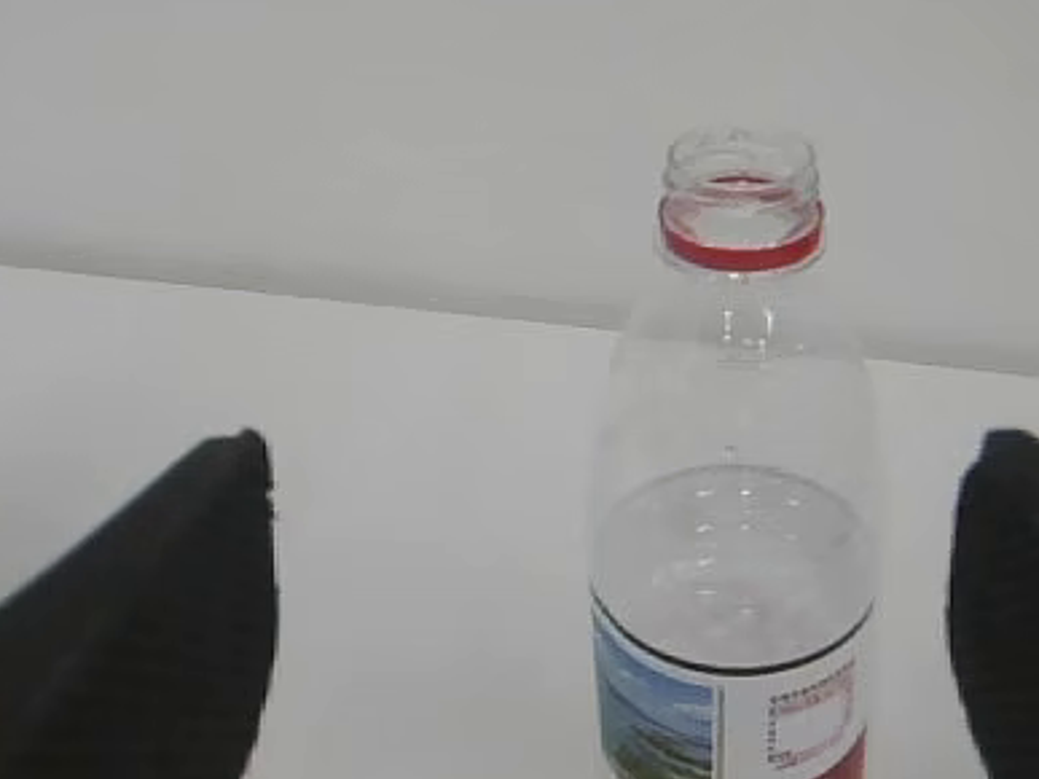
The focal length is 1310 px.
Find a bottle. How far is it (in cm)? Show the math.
Position in the image: (736, 447)
Edges: (591, 513), (873, 513)
Size in pixels = 873 − 591 = 282 px
Actual size ≈ 5.7 cm
Depth = focal length × actual size / size in pixels = 1310 × 5.7 / 282 = 26.5 cm
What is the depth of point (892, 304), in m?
0.574
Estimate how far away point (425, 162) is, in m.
0.594
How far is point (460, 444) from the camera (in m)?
0.528
